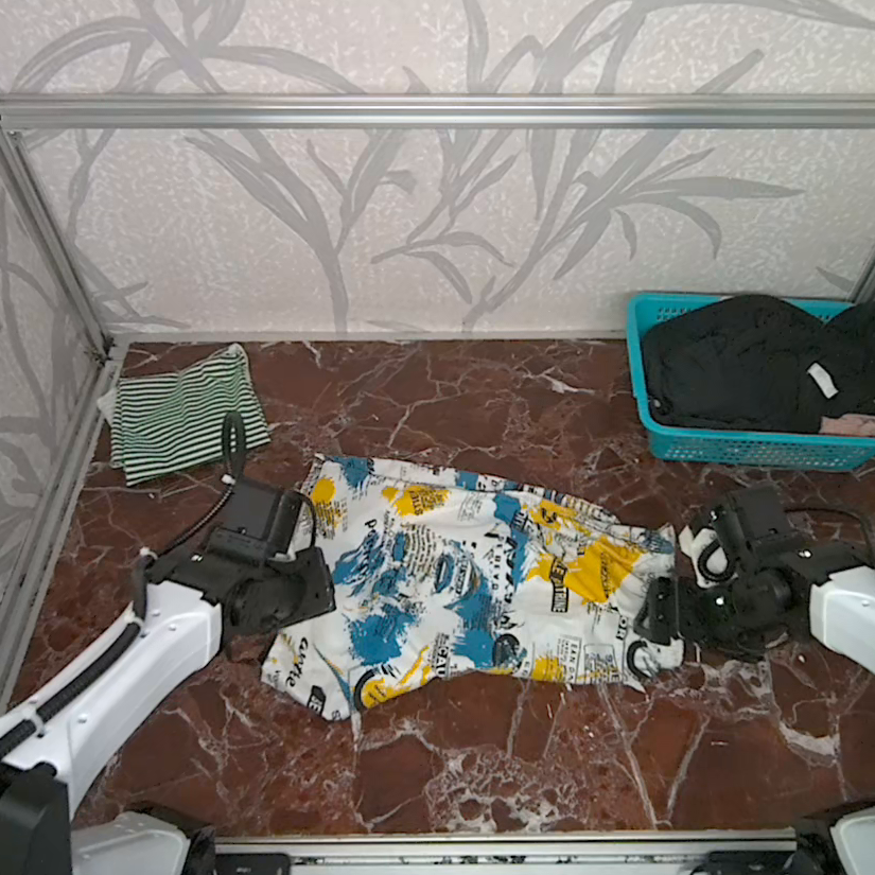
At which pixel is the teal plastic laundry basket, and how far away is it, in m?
(852, 441), 1.027 m
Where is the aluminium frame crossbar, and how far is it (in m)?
(14, 110), 0.957 m
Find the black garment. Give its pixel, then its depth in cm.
(759, 364), 106.6 cm
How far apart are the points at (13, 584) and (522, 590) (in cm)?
66.5
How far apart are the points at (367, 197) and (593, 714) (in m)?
0.724
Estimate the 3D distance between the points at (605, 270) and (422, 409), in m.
0.354
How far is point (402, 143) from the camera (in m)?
1.028
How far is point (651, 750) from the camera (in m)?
0.844
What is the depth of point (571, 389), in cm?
117.9
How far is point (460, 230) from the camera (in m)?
1.132
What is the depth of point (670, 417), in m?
1.001
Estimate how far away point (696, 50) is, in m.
0.941
